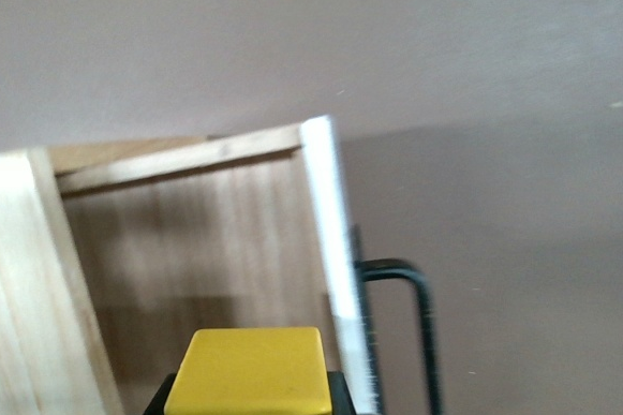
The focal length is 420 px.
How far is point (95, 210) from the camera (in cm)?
23.0
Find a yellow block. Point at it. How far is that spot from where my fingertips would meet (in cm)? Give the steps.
Where the fingertips would meet: pixel (255, 391), depth ≈ 16.4 cm
Yellow block: pixel (250, 410), depth ≈ 12.6 cm
Ahead = object depth − fingertip depth = 12.6 − 16.4 = -3.8 cm
Right of the fingertips ≈ 0.1 cm
Down from the fingertips ≈ -0.8 cm
Straight-line distance = √(ahead² + right² + down²) = √((-3.8)² + 0.1² + (-0.8)²) = 3.9 cm
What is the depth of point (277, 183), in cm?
21.1
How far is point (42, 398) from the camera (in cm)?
19.0
